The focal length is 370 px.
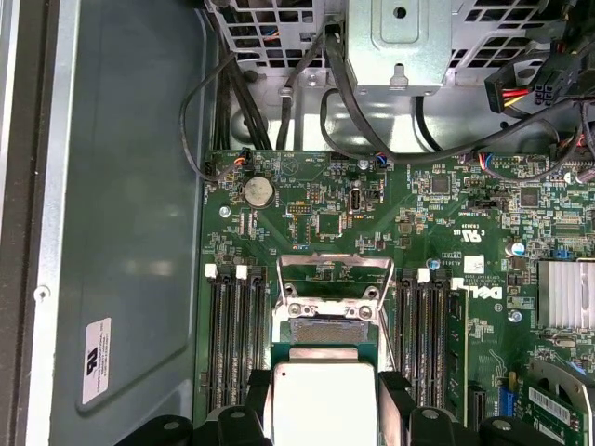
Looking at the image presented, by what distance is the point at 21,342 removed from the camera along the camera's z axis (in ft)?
0.351

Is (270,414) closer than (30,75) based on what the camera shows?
No

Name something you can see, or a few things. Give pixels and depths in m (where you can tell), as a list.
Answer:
- metal drive cage (400, 38): 0.172 m
- ribbed silver heatsink (567, 294): 0.229 m
- cpu cover (335, 259)

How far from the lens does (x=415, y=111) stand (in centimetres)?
26.4

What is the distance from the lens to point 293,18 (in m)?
0.209

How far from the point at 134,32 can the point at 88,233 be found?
9.4 centimetres

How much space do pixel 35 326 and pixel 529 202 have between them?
27.1 cm

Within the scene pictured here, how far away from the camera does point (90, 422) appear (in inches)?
5.59

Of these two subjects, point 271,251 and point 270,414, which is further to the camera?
point 271,251

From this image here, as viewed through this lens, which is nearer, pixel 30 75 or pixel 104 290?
pixel 30 75

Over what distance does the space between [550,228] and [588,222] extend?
0.93 inches

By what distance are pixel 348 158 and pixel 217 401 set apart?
7.34 inches

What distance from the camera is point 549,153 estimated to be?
24.4cm

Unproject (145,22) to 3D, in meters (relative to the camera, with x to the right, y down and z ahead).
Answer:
(-0.071, -0.098, 0.173)

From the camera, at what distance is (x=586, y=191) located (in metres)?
0.240

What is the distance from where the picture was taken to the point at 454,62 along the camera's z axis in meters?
0.249

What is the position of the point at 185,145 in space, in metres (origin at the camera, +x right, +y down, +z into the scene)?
(-0.066, -0.050, 0.221)

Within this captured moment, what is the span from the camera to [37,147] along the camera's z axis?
0.361ft
